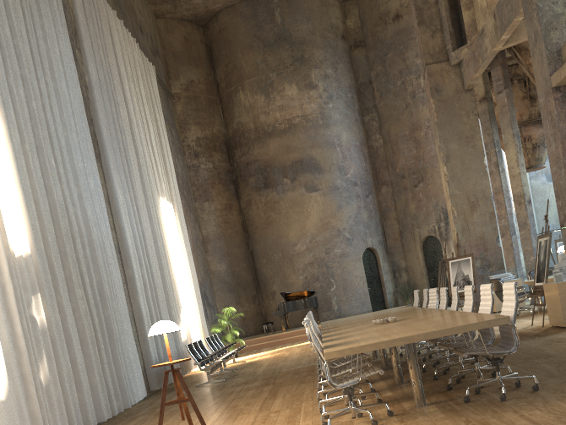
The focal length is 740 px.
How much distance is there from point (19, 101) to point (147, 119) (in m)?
9.19

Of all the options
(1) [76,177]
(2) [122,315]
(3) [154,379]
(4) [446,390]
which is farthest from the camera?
(3) [154,379]

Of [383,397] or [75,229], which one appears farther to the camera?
[75,229]

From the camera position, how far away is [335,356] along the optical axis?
6.13 meters

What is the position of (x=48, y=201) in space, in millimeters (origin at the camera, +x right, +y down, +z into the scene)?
(-3234, -121, 10717)

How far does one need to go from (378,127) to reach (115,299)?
57.1 feet

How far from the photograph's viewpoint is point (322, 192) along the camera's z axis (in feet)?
85.6

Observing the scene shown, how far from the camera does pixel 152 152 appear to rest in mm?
19582

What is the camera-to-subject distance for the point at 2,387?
767cm

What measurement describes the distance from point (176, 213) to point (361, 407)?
578 inches

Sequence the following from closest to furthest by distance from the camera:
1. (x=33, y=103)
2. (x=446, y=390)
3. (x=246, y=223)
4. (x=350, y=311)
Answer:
(x=446, y=390) < (x=33, y=103) < (x=350, y=311) < (x=246, y=223)

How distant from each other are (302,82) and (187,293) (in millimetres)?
9995

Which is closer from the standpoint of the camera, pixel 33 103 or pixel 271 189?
pixel 33 103

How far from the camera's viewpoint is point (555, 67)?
12574 mm

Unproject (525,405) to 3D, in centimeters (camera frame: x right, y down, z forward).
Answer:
(203, 159, 595)

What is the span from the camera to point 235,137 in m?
27.6

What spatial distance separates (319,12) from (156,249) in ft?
43.8

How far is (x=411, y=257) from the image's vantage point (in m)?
27.1

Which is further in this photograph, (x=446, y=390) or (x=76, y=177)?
(x=76, y=177)

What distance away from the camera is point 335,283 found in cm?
2570

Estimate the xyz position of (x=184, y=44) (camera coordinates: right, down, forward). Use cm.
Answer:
(-336, -569, 2756)

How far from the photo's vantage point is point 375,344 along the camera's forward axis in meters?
6.13

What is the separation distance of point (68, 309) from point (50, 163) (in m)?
2.23
